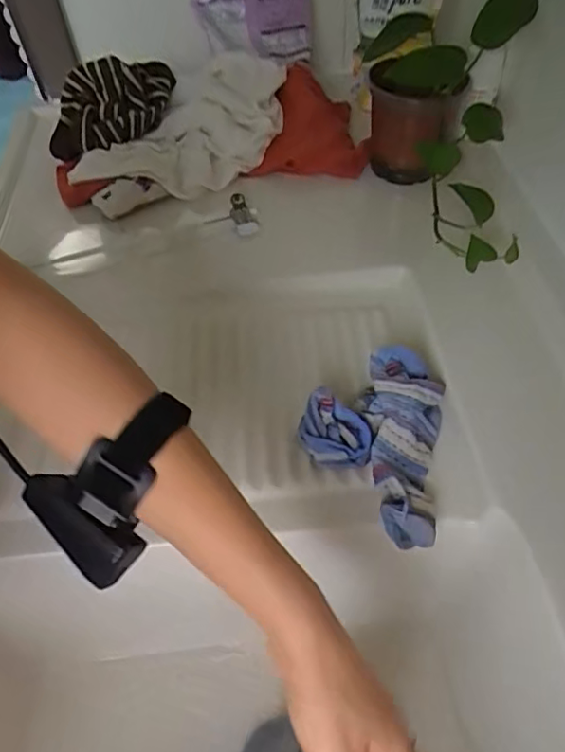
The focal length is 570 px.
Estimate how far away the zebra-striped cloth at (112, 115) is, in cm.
72.8
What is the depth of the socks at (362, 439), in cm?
45.3
